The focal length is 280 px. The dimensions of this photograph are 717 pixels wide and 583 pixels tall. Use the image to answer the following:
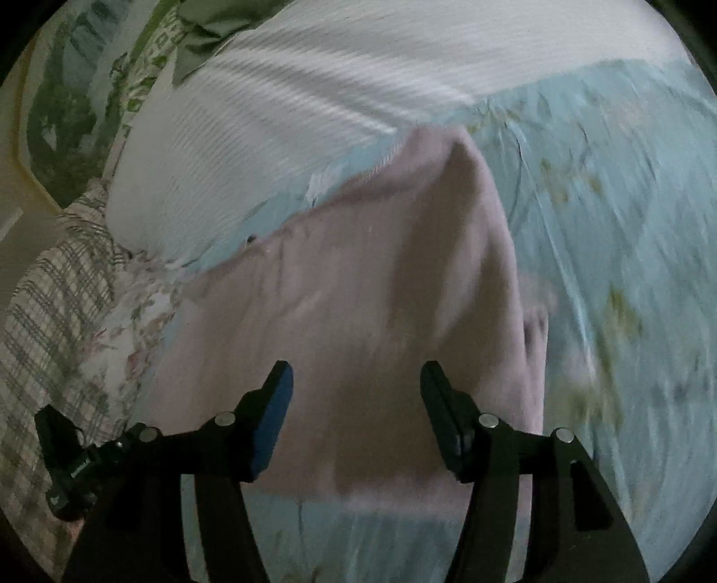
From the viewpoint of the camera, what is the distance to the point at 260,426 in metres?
0.080

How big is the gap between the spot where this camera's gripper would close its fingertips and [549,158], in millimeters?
233

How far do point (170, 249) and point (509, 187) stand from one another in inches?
28.73

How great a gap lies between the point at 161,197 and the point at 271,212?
11.28 inches

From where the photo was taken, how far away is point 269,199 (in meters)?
0.459

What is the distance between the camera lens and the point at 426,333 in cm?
16.1

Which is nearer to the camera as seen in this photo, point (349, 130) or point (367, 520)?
point (367, 520)

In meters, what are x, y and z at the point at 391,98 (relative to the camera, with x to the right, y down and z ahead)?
(0.052, -0.277, 0.316)

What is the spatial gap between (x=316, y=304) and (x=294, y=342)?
40 mm

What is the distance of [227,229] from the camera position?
527mm

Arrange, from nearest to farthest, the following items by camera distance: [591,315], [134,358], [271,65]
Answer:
[591,315]
[271,65]
[134,358]

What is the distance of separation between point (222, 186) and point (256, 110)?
0.165 metres

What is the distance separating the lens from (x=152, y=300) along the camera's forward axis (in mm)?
563

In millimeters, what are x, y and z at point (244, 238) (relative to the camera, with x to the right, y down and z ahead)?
(-199, -101, 459)

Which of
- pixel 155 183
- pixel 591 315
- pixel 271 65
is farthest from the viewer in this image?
pixel 155 183

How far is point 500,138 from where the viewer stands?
0.223 meters

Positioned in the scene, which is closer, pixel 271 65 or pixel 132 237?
pixel 271 65

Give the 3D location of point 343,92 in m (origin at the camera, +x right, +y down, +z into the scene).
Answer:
(-0.017, -0.287, 0.315)

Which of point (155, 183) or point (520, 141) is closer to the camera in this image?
point (520, 141)

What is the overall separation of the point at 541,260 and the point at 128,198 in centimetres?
76.5

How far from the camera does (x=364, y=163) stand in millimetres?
353

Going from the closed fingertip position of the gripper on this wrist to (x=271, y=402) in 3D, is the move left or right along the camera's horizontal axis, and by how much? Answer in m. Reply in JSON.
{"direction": "left", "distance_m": 0.032}

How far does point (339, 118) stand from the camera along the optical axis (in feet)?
1.136

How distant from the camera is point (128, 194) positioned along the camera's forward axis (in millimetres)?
455

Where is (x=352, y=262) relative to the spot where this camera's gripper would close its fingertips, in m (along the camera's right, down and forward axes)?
(-0.004, -0.066, 0.124)

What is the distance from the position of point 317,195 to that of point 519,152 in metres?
0.273

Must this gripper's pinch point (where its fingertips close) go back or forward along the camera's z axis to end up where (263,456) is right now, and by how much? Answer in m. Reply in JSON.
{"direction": "back", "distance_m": 0.053}
